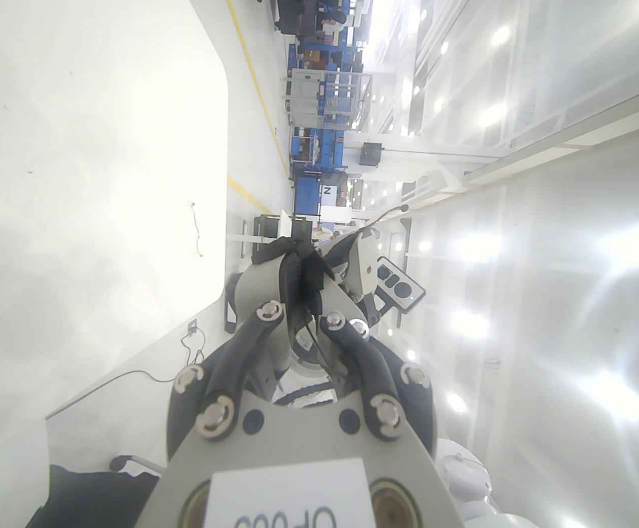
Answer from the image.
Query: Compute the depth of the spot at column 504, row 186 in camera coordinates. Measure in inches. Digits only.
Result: 175.8
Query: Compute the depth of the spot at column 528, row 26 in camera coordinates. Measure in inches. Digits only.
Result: 153.8
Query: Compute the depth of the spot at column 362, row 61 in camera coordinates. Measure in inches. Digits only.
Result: 215.6
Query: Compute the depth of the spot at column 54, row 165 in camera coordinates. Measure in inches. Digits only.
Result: 7.9
